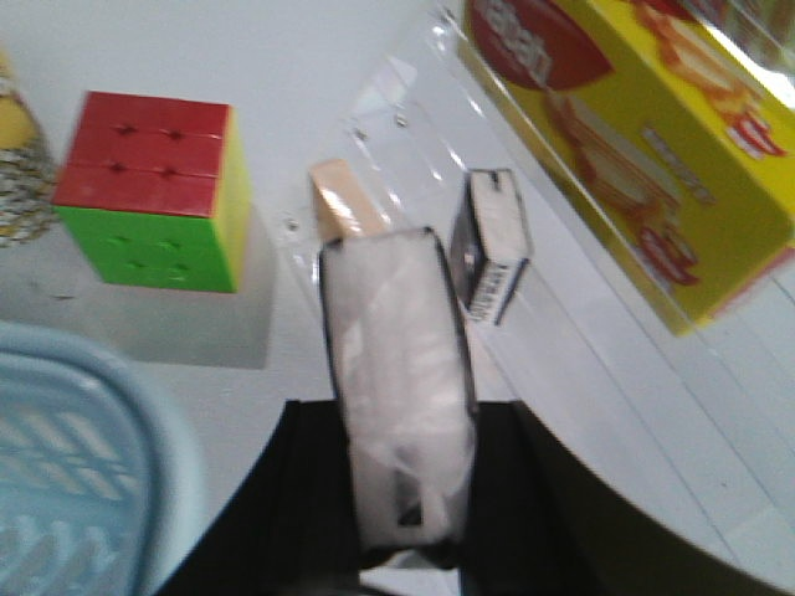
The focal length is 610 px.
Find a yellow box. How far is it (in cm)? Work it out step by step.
Location: (639, 106)
Opposite edges: (560, 182), (726, 52)
Apparent span = sqrt((726 - 560)**2 + (182 - 52)**2) = 211 px
Actual span ~ 9.0 cm
Distance from the camera = focal length * actual span / apparent span = 610 * 9.0 / 211 = 26.0 cm
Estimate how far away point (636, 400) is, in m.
0.426
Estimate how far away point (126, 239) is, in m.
0.369
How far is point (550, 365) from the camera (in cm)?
43.1
